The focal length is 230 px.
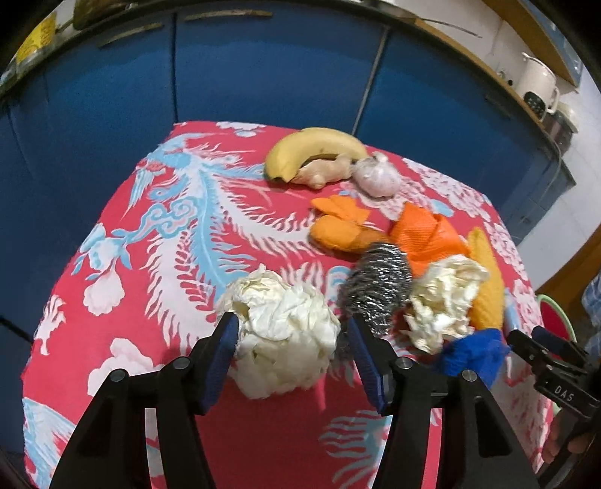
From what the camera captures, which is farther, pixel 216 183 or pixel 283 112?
pixel 283 112

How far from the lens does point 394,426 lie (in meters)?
0.048

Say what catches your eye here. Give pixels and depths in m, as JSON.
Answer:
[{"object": "crumpled white paper ball", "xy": [286, 339], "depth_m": 0.106}, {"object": "banana", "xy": [312, 151], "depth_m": 0.237}, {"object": "red floral tablecloth", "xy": [150, 263], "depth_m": 0.148}, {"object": "steel scourer", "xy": [379, 286], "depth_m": 0.129}]

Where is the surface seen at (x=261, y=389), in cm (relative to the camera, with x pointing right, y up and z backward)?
(-1.7, -6.7, -10.4)

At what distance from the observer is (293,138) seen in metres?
0.222

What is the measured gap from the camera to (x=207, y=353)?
81 mm

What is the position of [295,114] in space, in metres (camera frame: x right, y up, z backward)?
(-0.002, 0.285, -0.400)

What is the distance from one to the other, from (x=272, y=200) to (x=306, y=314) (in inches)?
4.99

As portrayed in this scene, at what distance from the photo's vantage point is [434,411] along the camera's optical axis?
11.4 cm

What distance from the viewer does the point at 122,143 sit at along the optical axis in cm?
37.2

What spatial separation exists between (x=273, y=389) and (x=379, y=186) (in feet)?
0.672

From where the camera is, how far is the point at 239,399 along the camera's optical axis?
0.109 meters

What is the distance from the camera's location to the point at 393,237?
0.184 m

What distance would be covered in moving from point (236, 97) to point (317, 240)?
363 mm

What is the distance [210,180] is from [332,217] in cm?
12.8

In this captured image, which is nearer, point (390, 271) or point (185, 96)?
point (390, 271)

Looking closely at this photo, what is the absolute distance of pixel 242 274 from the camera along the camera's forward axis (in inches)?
6.16

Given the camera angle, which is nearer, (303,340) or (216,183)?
(303,340)
